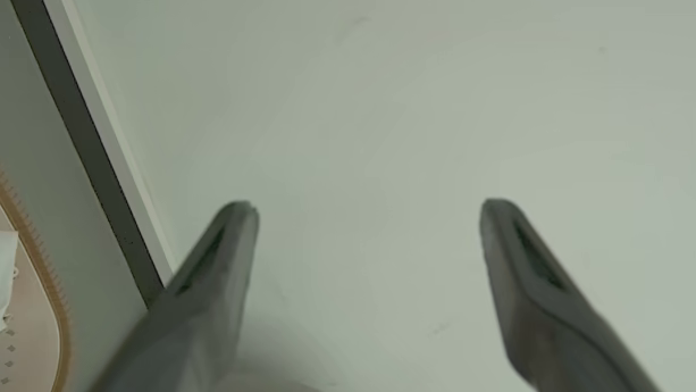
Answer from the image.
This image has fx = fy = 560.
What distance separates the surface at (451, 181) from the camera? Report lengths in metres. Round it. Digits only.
0.65

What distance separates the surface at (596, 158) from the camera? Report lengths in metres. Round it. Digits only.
0.60

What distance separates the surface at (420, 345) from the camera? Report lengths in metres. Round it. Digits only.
0.81

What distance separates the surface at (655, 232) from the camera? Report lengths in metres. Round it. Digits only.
0.64

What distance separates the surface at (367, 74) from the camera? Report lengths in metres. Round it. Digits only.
0.59

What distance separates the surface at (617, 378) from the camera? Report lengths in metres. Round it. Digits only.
0.07

